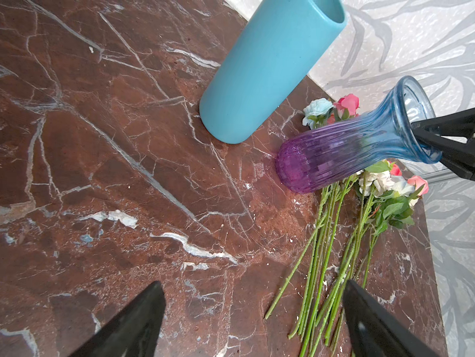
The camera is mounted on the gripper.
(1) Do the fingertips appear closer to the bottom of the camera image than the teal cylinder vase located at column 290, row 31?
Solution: yes
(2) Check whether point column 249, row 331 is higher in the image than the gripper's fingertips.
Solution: no
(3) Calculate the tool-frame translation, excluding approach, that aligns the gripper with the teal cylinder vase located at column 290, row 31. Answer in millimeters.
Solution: 37 millimetres right and 118 millimetres up
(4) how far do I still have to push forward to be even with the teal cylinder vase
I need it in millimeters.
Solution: ~158 millimetres
